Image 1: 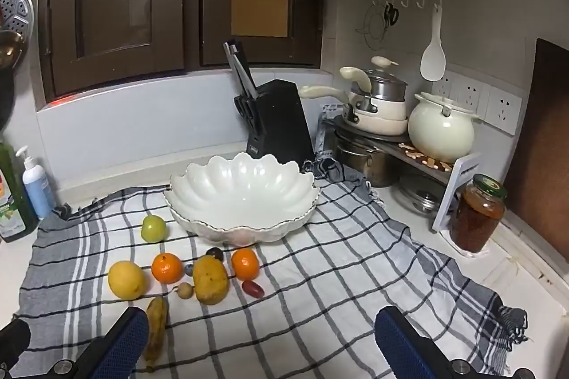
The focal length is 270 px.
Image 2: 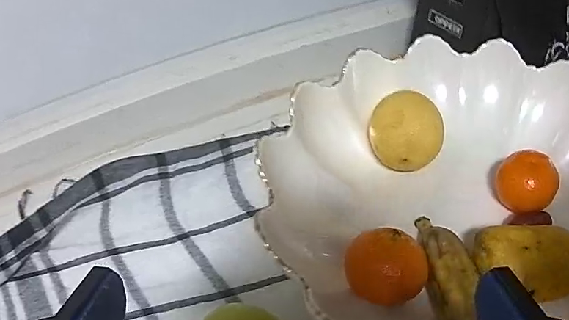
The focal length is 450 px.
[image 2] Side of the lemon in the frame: right.
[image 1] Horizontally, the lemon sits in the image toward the left.
